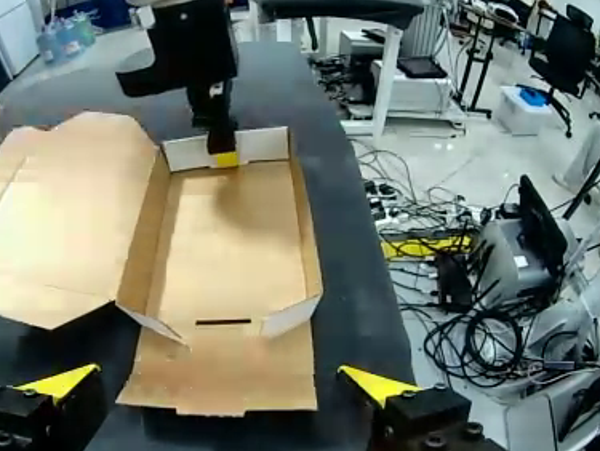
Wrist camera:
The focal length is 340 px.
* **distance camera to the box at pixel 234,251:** 297 millimeters
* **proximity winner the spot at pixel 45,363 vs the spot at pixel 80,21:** The spot at pixel 45,363
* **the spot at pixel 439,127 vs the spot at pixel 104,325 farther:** The spot at pixel 439,127
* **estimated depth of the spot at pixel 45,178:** 243 millimeters
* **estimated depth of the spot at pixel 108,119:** 316 millimeters
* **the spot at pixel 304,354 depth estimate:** 236 millimeters
